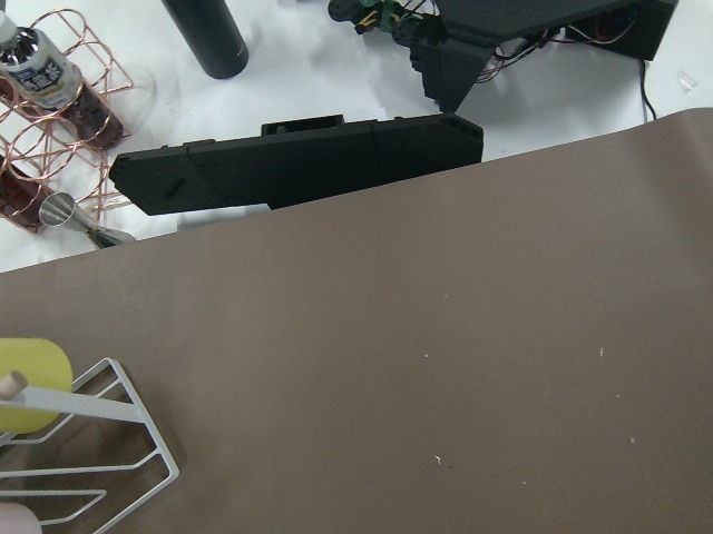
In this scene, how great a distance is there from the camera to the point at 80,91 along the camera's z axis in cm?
61.2

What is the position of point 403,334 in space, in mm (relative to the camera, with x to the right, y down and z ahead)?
(42, 58, 466)

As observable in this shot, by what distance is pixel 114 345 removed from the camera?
0.501 meters

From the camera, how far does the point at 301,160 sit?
1.721 feet

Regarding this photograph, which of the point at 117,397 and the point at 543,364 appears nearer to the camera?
the point at 543,364

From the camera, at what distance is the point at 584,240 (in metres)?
0.471

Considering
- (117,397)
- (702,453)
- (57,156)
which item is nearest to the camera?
(702,453)

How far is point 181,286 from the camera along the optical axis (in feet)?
1.681

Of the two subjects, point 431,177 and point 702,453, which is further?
point 431,177

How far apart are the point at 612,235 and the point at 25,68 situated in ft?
2.042

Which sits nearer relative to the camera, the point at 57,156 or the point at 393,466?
the point at 393,466

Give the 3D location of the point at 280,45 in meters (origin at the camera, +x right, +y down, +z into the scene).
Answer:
(-0.109, -0.318, 0.732)

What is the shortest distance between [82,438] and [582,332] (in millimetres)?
456

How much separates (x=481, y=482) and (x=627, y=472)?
11.3 cm

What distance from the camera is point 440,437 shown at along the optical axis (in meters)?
0.432

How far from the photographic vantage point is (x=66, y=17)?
79.0 cm

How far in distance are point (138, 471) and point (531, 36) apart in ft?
2.205

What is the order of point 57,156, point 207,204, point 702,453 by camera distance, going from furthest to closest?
1. point 57,156
2. point 207,204
3. point 702,453

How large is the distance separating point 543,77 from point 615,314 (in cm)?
35.1

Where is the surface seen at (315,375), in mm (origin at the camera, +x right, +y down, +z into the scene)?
(-37, 95, 464)

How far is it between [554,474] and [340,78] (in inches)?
21.27

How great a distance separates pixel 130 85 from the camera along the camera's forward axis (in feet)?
2.432

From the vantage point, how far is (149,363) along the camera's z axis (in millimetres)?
490
